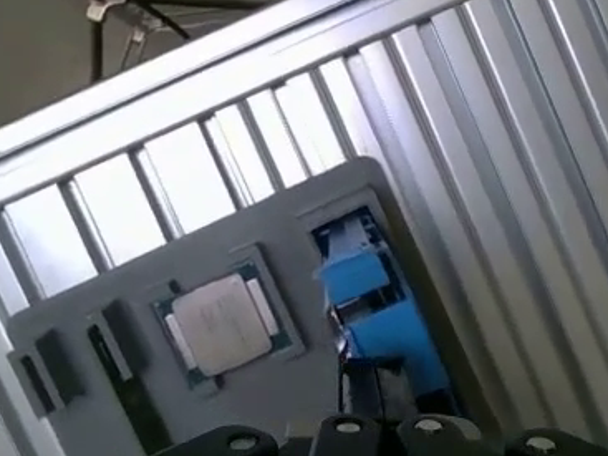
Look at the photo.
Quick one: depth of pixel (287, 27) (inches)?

12.6 in

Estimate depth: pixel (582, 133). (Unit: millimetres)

323 mm

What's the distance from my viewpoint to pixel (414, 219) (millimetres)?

330 mm

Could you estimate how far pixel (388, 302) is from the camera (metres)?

0.178 m

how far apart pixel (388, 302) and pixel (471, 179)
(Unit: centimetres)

16.7 cm

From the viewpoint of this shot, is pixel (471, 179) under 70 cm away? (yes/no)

Yes

